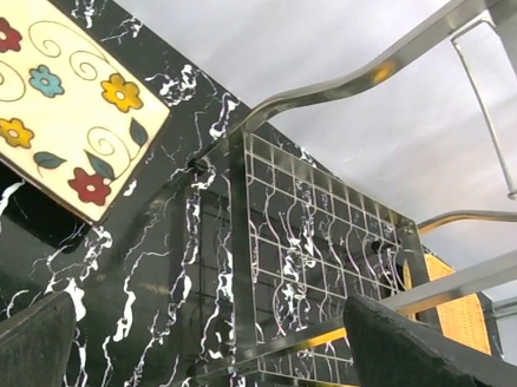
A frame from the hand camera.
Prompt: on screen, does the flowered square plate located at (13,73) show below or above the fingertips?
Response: above

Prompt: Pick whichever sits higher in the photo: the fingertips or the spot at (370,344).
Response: the fingertips

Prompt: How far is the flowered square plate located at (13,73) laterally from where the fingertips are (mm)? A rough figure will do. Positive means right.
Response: -196

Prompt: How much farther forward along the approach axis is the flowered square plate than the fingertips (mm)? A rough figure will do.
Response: 322

